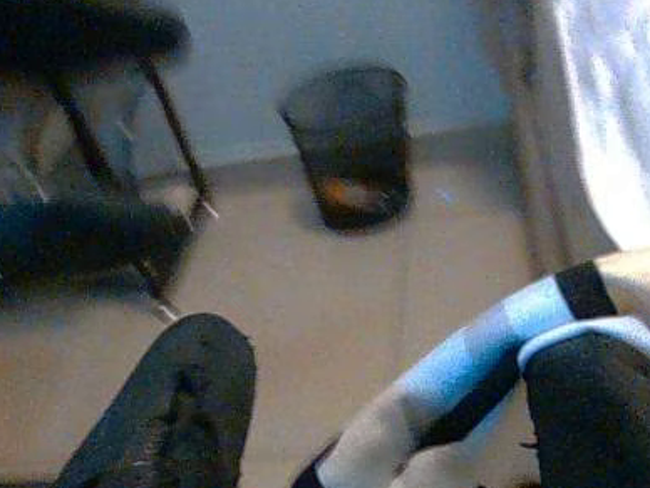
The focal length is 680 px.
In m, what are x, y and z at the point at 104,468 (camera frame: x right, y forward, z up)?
(-0.021, 0.064, -0.021)

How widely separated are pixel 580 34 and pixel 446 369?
0.60m

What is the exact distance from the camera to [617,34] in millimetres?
573

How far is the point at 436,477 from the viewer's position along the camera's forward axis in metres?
0.11

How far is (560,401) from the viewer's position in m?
0.09

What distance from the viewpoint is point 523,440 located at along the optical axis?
0.11 m

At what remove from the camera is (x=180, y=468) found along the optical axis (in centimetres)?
6.6

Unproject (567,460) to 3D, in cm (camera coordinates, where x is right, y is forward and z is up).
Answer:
(3.1, 8.3, -2.7)

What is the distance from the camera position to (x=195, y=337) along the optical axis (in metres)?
0.09

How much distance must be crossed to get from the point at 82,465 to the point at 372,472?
62 mm

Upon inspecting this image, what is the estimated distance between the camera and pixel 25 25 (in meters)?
0.17

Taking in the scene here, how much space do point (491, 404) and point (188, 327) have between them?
49mm

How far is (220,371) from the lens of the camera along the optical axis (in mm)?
85

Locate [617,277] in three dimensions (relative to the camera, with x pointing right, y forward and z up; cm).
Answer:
(4.4, 10.2, -0.5)

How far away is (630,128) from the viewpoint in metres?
0.47

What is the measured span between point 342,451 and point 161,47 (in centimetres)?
12.1
